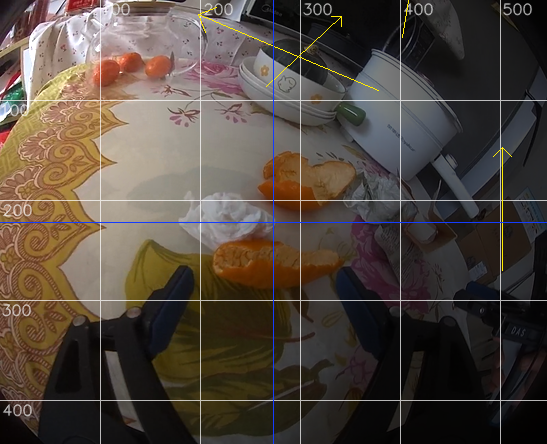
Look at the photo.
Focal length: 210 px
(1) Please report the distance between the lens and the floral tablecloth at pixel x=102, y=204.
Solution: Around 114 millimetres.
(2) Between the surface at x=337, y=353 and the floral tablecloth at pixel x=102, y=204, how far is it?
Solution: The distance is about 196 millimetres.
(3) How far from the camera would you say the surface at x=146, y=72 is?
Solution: That's 210 millimetres.
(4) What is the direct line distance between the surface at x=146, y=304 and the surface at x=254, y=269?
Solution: Straight line: 56 millimetres.
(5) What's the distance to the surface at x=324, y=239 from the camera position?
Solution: Somewhere near 178 millimetres.
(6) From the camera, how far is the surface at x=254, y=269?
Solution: About 107 millimetres from the camera.
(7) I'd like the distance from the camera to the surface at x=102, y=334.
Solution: The camera is 53 millimetres from the surface at x=102, y=334.
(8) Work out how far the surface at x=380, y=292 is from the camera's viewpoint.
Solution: 168 millimetres or so.
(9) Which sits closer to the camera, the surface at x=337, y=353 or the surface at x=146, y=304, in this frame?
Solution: The nearer one is the surface at x=146, y=304.
